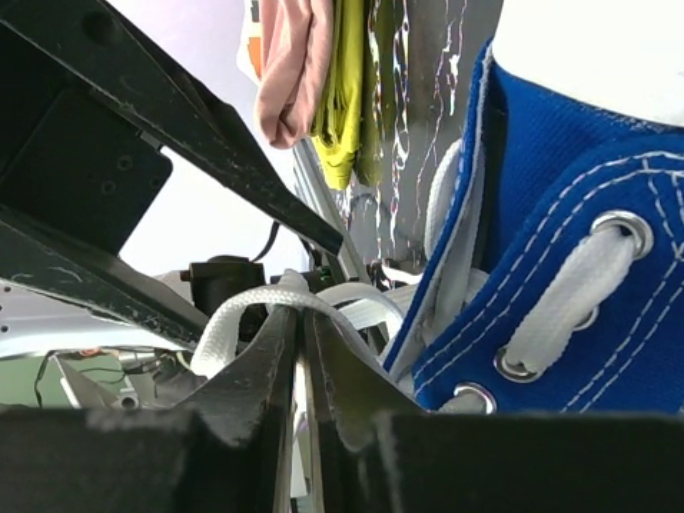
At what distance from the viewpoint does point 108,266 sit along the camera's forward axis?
0.489 ft

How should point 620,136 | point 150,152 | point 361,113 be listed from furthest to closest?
point 361,113, point 150,152, point 620,136

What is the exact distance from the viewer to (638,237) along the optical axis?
0.095 metres

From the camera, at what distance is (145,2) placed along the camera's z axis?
645 millimetres

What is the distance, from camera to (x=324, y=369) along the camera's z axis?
10.0cm

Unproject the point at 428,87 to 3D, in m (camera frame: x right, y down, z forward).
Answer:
(0.042, -0.083, 0.278)

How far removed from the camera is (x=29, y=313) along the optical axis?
0.443 m

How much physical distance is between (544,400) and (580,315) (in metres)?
0.027

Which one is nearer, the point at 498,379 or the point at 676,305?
the point at 676,305

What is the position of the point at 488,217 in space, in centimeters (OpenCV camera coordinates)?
(3.3, -0.9, 13.0)

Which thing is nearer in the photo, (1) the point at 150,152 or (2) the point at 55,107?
(2) the point at 55,107

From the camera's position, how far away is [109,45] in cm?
13.4

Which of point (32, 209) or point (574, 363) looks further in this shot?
point (32, 209)

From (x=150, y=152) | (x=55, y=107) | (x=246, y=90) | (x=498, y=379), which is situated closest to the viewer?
(x=498, y=379)

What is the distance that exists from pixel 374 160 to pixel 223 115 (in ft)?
0.713

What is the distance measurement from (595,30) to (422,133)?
20.1cm

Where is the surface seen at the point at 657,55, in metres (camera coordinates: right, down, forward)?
(0.047, -0.030, 0.085)

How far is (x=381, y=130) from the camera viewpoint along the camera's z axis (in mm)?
365

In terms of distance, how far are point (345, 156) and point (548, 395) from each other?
333 millimetres

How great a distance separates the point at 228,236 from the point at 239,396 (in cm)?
79.9

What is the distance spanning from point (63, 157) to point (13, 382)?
862mm

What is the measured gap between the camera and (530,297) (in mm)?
107

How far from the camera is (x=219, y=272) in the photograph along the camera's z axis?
1.663ft
